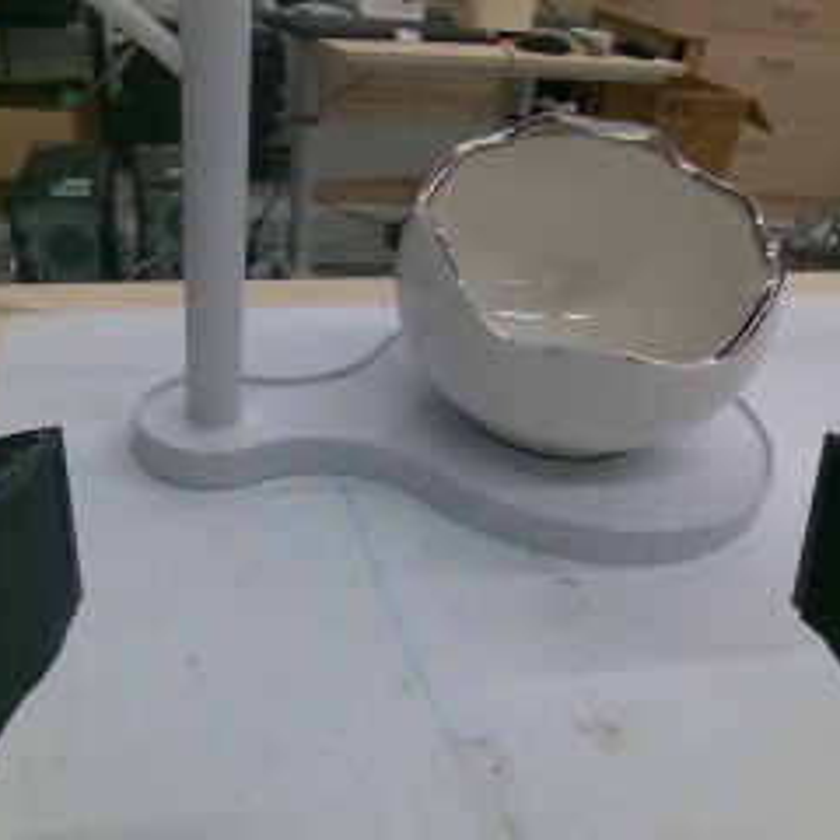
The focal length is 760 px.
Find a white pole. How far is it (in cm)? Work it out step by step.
Pixel: (215, 82)
Edges: (183, 215), (243, 215)
Size in the image = 243 - 183 = 60 px
True size ≈ 1.9 cm
Distance from the camera = focal length * true size / size in the image = 760 * 1.9 / 60 = 24.1 cm
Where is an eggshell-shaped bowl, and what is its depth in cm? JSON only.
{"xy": [589, 278], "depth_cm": 32.3}
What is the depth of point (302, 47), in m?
1.584
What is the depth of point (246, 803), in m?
0.180
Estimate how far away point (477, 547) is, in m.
0.264
